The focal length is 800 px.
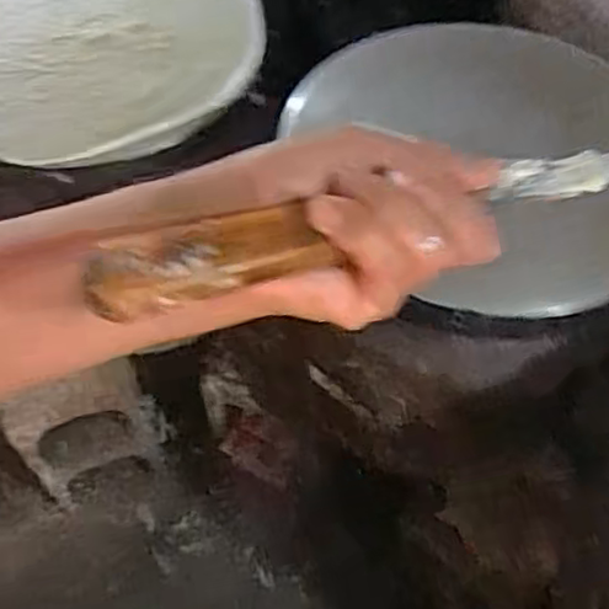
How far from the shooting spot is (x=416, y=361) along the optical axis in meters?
0.796

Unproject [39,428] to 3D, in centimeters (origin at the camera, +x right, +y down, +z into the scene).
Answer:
(-38.6, 18.0, 116.9)

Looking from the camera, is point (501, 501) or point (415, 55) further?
point (501, 501)

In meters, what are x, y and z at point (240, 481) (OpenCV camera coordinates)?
(-0.121, 0.327, 1.511)

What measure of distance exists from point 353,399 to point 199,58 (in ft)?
1.360

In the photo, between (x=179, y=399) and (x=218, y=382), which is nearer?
(x=218, y=382)

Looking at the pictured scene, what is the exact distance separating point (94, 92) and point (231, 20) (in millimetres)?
175

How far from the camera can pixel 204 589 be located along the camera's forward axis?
1.459m

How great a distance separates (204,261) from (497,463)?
80.6 centimetres

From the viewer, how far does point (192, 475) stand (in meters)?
1.514

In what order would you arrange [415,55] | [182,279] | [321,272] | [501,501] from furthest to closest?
1. [501,501]
2. [415,55]
3. [321,272]
4. [182,279]

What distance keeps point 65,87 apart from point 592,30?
61.2 centimetres

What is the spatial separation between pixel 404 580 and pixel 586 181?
1.039 metres

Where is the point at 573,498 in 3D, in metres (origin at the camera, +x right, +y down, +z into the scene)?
(0.315, 0.226, 0.968)

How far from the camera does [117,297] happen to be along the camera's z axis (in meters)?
0.264

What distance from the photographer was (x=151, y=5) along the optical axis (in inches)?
34.99

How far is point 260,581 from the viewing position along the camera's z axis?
56.23 inches

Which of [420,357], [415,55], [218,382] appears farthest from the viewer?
[218,382]

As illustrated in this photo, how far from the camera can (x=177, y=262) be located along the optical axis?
26.9 cm

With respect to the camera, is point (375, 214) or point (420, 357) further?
point (420, 357)

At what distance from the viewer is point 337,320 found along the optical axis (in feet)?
1.050

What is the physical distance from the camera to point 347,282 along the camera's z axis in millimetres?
304

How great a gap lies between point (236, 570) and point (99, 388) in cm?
49.7
